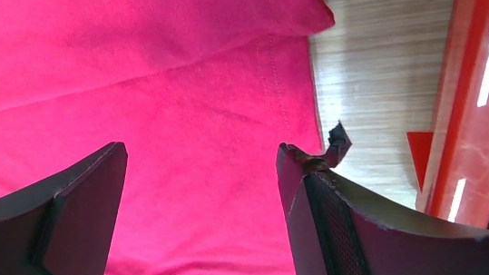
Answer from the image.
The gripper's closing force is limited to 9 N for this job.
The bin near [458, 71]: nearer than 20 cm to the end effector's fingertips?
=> yes
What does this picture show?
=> Two dark gripper fingers are positioned over a bright pink cloth on a light wooden surface, with a shiny red-orange object at the right edge.
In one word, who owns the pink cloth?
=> Unknown
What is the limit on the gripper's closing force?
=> 9 N
